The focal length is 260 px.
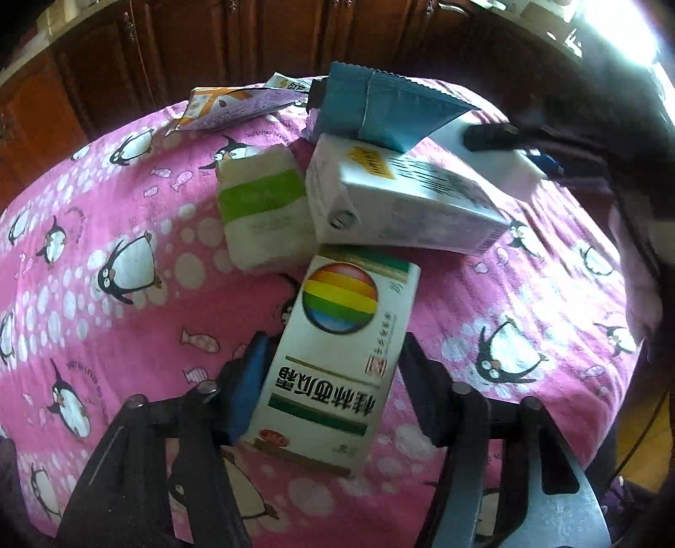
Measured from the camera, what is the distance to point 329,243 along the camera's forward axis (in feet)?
0.395

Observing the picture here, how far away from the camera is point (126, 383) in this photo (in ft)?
0.347

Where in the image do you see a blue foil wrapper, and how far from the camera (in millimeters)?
(380,106), 97 millimeters

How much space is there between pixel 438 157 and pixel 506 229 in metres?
0.107

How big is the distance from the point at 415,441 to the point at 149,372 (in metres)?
0.150

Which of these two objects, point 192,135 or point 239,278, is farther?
point 192,135

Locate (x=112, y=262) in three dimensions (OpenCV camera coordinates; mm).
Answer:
(-154, -10, 132)

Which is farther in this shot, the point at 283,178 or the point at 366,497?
the point at 283,178

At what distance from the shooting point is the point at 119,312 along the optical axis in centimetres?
12.1

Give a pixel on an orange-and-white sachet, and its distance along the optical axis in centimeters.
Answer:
(228, 108), 15.3 centimeters

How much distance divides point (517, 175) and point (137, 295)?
9.65 inches

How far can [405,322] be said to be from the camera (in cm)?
11.2

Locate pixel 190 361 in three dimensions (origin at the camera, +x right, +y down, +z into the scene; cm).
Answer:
(-7.6, 4.5, 11.9)

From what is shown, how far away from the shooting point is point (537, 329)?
5.79 inches

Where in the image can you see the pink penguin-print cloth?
(106, 219)

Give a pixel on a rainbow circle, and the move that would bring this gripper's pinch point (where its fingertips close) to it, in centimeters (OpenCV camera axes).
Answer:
(340, 298), offset (0.3, -2.5, -1.6)

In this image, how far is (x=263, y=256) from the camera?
131 millimetres

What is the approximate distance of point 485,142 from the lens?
118mm

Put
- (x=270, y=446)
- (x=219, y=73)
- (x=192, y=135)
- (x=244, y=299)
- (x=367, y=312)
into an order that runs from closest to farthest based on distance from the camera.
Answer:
(x=270, y=446), (x=367, y=312), (x=244, y=299), (x=192, y=135), (x=219, y=73)

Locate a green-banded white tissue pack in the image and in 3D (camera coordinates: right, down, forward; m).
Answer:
(262,207), at (-0.040, -0.039, 0.137)

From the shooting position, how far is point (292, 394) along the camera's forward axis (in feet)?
0.315

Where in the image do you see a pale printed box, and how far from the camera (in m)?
[401,202], 0.107 m

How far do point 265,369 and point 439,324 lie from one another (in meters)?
0.103
